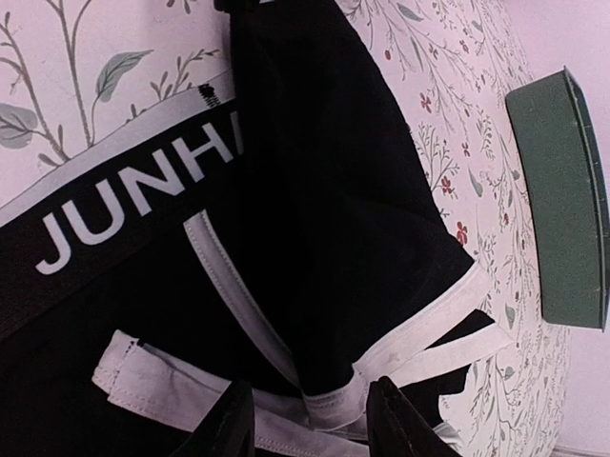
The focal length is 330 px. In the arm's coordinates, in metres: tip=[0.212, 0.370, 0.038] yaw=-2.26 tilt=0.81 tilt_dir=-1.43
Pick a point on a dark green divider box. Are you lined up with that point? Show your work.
Dark green divider box: at (547, 109)
Spot straight below the gripper: (269, 370)
Gap right in the picture ≈ 0.291 m
Gap up in the picture ≈ 0.186 m
Picture right, in the arm's axes = (cos(yaw), sin(yaw)) = (cos(-2.26), sin(-2.26)) = (-0.636, -0.772)
Picture up, in the arm's axes = (-sin(yaw), cos(yaw)) = (0.772, -0.636)
Move = gap right × picture right + gap up × picture up = 0.291 × (-0.636, -0.772) + 0.186 × (0.772, -0.636) = (-0.041, -0.343) m
Goal = tip + move = (0.212, 0.370) + (-0.041, -0.343) = (0.171, 0.027) m
Distance to move = √((-0.041)² + (-0.343)²) = 0.345 m
Lined up (within 0.02 m)? 0.345 ≥ 0.02, so no
